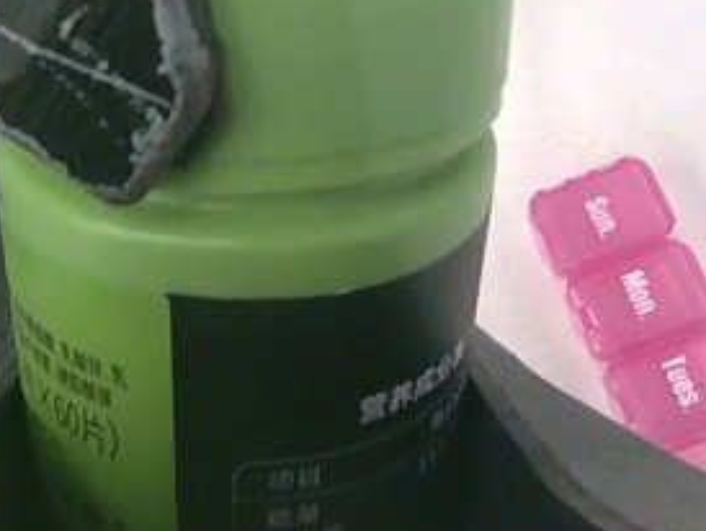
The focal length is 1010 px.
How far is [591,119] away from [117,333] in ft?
0.940

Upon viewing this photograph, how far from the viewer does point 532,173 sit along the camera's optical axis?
0.347 meters

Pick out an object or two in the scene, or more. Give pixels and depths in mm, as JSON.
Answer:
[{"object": "bottle", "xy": [253, 429], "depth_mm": 91}]

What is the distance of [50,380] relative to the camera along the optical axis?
9.6 centimetres

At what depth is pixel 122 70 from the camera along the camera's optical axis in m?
0.066

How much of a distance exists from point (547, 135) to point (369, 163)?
27.9cm

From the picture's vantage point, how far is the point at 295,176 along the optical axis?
79mm

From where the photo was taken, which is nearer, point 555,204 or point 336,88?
point 336,88

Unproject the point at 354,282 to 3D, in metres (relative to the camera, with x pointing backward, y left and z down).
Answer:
(-0.086, 0.000, 0.001)

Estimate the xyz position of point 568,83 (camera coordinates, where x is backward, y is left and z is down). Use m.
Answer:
(-0.352, -0.074, -0.063)

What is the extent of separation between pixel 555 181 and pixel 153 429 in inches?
10.72

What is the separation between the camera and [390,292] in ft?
0.290

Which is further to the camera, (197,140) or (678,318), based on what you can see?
(678,318)

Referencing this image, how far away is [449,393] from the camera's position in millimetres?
106

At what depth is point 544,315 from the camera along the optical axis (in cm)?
33.7

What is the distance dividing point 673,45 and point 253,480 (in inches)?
11.75

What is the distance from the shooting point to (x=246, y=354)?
0.087 m
